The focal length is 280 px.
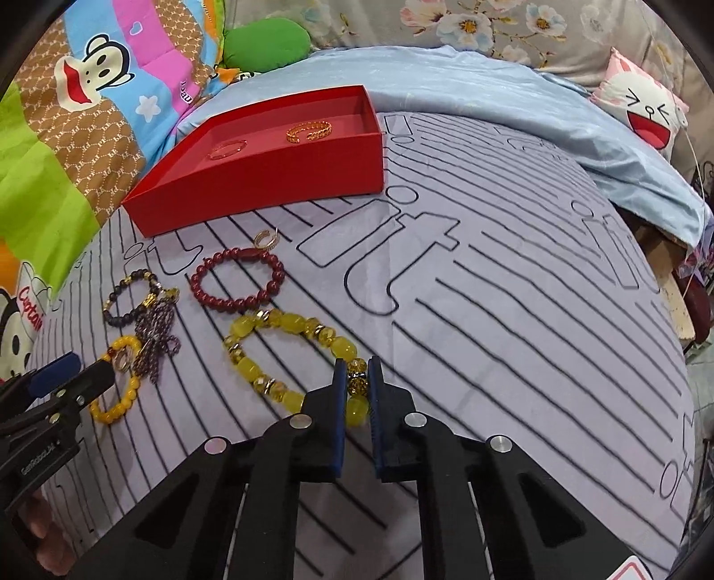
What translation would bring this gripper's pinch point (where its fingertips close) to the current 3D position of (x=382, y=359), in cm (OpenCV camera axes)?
(1.0, -0.8, 0.0)

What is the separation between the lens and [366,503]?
3.62 inches

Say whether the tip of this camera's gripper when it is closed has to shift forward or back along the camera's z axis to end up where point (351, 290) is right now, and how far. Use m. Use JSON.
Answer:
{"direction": "forward", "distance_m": 0.025}

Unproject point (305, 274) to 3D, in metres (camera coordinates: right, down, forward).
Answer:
(-0.032, -0.016, 0.164)

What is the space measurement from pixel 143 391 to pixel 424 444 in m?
0.165

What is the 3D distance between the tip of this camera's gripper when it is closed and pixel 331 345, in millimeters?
22

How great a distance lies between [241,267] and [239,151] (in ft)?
0.764

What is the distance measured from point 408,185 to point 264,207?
0.118 m

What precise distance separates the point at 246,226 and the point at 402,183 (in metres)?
0.131

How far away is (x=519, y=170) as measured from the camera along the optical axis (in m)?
0.224

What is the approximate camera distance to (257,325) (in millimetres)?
148

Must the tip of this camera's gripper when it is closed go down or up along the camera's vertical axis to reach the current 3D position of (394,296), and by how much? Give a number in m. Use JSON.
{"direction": "up", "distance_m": 0.038}

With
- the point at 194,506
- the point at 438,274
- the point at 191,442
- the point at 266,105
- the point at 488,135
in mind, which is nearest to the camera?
the point at 194,506

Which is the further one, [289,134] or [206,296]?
[289,134]

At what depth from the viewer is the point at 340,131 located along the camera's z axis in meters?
0.298

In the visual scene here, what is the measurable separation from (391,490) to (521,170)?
0.290 m

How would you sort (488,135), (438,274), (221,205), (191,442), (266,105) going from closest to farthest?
(191,442), (438,274), (221,205), (488,135), (266,105)

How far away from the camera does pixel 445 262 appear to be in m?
0.159

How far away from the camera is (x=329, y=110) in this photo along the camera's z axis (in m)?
0.330

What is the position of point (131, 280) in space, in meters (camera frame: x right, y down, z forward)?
(-0.201, -0.018, 0.184)

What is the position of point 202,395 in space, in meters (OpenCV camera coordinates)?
(-0.083, 0.051, 0.125)

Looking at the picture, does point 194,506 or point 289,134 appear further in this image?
point 289,134

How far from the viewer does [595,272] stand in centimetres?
14.3

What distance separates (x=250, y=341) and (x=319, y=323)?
40 millimetres

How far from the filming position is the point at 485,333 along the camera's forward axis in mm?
131

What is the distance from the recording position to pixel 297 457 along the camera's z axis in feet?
0.218
